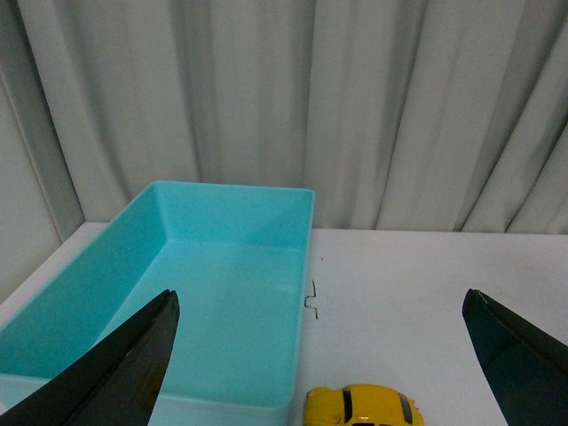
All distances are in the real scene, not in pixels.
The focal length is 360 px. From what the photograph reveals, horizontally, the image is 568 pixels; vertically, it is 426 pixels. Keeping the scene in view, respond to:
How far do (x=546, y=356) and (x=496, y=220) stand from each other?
59.5 centimetres

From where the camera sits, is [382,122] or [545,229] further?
[545,229]

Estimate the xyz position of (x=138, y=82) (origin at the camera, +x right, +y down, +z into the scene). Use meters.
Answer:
(-0.195, -0.181, 0.471)

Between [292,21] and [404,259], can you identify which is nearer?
[292,21]

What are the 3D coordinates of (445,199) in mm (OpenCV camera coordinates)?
(255, -30, 557)

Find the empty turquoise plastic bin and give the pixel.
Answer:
[222,203]

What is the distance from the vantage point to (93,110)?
1.621ft

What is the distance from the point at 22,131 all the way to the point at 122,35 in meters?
0.187

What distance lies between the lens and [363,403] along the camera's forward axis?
0.984 feet

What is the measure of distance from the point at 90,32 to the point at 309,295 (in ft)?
1.438

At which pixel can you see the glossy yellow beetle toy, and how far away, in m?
[362, 406], 0.298 m

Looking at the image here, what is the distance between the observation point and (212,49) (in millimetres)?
447

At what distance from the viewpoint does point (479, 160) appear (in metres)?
0.523

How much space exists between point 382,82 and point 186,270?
37.2 cm

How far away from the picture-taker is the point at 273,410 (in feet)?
0.755

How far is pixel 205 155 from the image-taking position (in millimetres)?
539

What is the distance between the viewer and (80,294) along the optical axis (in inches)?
14.55

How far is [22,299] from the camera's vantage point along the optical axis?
0.462 meters

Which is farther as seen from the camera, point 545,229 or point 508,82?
point 545,229
